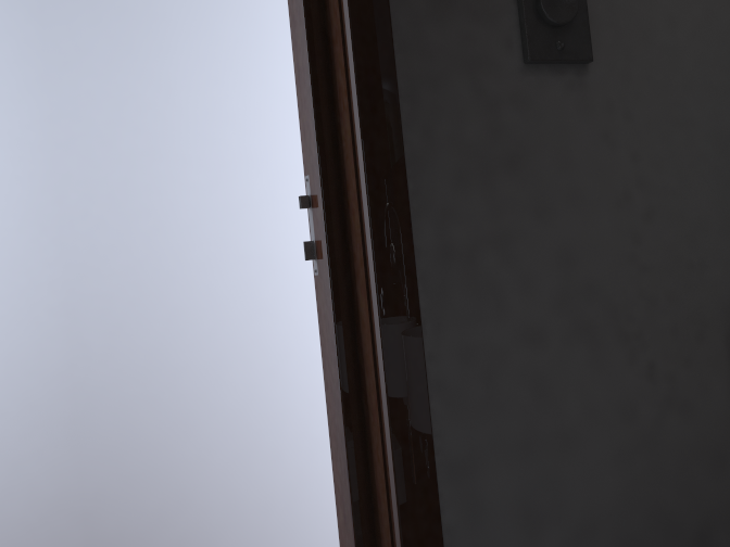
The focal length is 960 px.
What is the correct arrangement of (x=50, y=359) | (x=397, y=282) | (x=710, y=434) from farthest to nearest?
(x=50, y=359) > (x=710, y=434) > (x=397, y=282)

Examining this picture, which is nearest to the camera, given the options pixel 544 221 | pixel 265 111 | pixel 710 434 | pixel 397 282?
pixel 397 282

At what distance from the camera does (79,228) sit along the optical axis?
8.57ft

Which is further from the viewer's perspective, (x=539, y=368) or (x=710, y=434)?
(x=710, y=434)

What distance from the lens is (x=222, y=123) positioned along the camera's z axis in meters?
2.77

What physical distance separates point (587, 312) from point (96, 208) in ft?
5.51

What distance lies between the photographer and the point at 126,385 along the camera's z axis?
2.64 meters

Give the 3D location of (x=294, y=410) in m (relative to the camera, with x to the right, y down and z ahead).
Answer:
(-0.20, 0.40, 2.82)

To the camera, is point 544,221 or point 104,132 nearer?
point 544,221

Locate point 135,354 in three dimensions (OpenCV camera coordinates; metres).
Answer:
(-0.62, 0.22, 2.65)

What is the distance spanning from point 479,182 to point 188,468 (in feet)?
5.55

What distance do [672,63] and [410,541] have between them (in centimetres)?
78

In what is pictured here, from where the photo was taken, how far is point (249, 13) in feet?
9.23

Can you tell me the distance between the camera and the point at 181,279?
2708 mm

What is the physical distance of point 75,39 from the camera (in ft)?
8.61

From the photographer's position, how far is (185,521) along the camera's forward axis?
2.68 meters

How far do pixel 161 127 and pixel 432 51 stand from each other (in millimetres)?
1596

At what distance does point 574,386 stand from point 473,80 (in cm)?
44

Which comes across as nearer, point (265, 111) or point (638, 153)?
point (638, 153)

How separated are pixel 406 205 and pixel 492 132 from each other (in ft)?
0.54

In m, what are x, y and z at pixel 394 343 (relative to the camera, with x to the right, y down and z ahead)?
(0.04, 0.09, 1.21)

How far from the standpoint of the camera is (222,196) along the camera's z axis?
2.76 metres

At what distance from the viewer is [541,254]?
4.27ft
